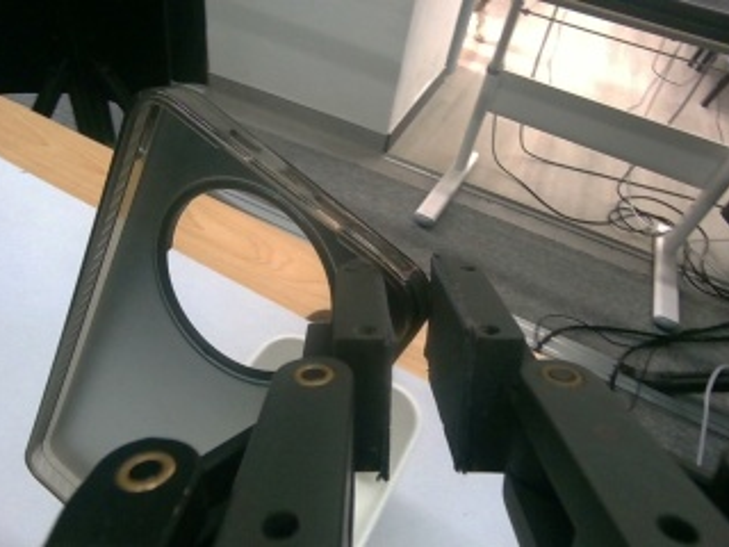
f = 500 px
The thin grey plate @ 140,352 appears at a camera distance of 140 millimetres.
The z-distance from the camera to the spot at 577,404 is 64 millimetres.
For the spot at 399,124 versus the spot at 167,194, the deeper object is the spot at 399,124.
